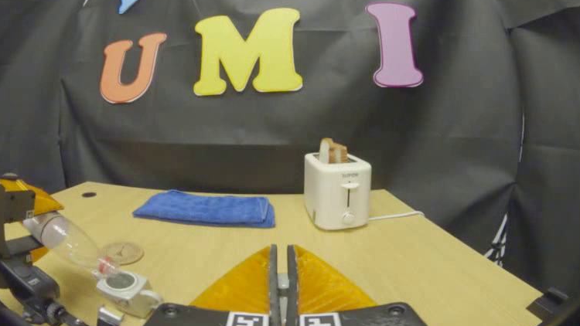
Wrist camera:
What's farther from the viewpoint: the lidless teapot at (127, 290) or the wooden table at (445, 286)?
Looks like the wooden table.
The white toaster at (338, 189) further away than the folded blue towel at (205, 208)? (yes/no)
No.
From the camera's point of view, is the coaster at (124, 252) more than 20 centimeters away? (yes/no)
Yes.
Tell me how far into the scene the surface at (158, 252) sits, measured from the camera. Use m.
Roughly 0.418 meters from the viewpoint.
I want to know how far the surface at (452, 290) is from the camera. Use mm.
Looks like 271 millimeters.
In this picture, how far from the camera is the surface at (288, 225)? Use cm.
About 57.9 centimeters.
